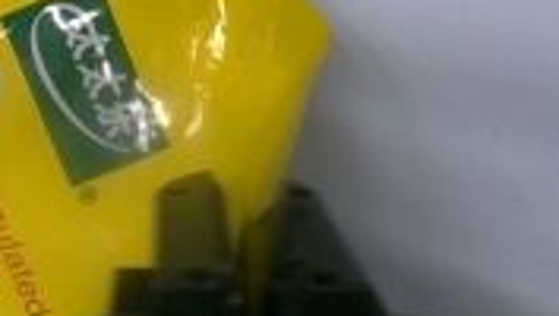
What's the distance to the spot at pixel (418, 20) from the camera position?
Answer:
approx. 0.138 m
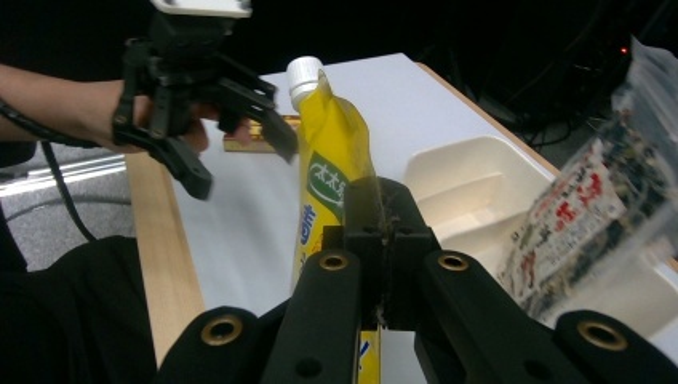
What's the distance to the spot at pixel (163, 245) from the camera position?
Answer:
approx. 0.389 m
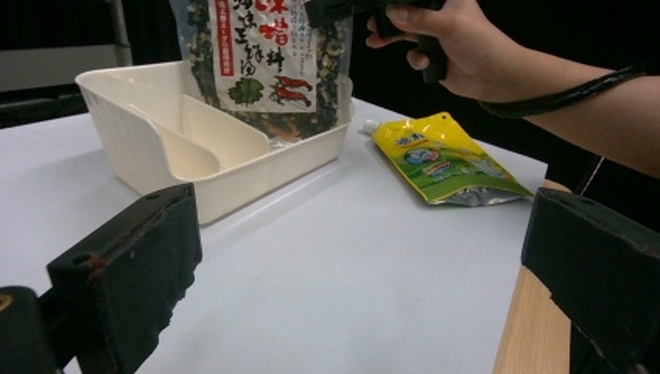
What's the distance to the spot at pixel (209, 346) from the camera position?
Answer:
approx. 0.192 m
